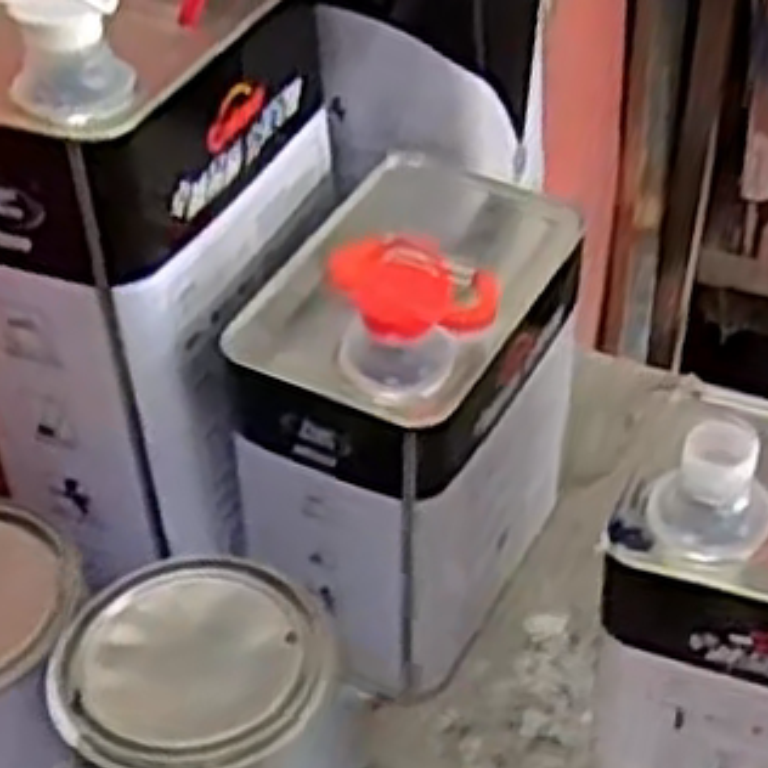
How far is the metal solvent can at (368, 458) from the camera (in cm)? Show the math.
Opposite edges: (419, 153), (368, 692)
Physical span ~ 25.4 cm
Span in the image = sqrt((419 - 368)**2 + (692 - 153)**2) = 541 px
Focal length ~ 1560 px
Depth = focal length * physical span / span in the image = 1560 * 25.4 / 541 = 73.2 cm
